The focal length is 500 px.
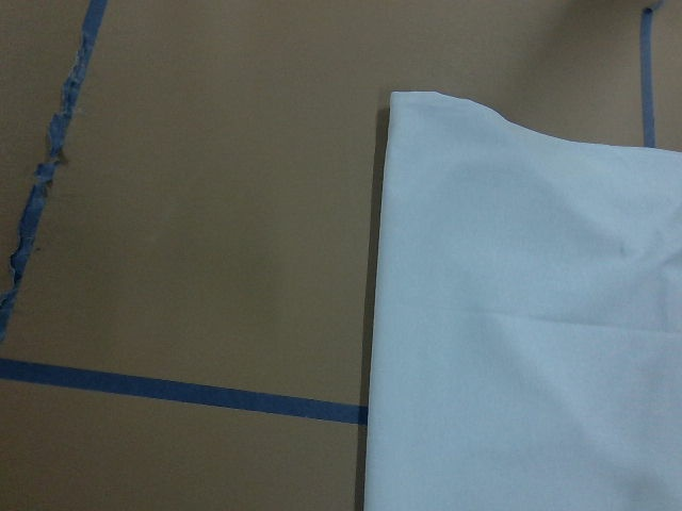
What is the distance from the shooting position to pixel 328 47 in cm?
33.8

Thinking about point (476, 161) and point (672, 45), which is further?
point (672, 45)

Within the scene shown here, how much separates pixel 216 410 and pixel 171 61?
215 millimetres

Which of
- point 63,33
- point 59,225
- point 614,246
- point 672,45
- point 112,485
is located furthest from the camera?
point 672,45

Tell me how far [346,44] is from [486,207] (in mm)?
147

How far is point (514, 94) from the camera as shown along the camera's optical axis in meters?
0.359

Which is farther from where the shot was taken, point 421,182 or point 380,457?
point 421,182

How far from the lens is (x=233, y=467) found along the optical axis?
10.33 inches

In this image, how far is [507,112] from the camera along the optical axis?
1.162ft

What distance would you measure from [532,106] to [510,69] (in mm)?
32

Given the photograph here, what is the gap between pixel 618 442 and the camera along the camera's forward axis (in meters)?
0.308

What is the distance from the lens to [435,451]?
0.917 ft

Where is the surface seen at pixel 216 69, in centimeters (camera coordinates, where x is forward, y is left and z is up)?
(31.7, 8.0, 12.1)

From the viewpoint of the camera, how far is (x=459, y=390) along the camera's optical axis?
293mm

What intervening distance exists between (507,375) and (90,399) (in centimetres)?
23.7

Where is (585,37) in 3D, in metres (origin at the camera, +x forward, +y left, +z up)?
(0.386, -0.191, 0.173)

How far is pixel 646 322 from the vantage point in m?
0.333

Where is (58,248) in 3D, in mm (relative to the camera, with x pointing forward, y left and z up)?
(272, 156, 5)

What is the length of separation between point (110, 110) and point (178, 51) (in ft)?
0.190

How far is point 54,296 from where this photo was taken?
266 mm

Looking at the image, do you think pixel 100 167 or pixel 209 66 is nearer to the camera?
pixel 100 167

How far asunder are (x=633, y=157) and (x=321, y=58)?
0.240 m

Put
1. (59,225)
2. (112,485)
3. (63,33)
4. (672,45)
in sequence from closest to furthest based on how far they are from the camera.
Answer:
(112,485)
(59,225)
(63,33)
(672,45)
